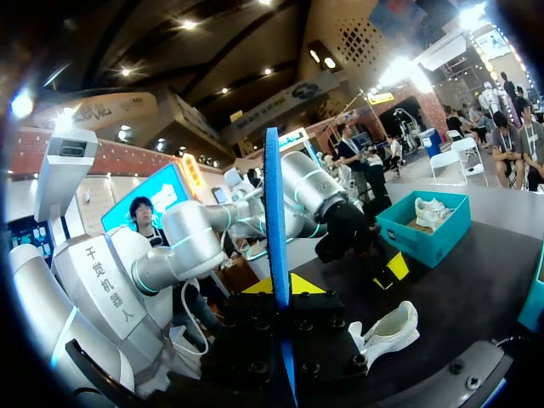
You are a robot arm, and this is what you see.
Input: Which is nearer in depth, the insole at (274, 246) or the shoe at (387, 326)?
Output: The nearer one is the insole.
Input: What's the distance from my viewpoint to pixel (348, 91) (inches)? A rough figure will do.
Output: I'd estimate 207 in.
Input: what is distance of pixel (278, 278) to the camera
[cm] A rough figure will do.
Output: Looks like 8 cm.
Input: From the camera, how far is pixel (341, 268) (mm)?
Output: Its depth is about 792 mm.
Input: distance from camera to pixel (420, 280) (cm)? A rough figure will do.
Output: Around 44 cm.
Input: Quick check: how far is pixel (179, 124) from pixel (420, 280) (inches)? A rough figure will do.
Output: Best guess: 215 in.
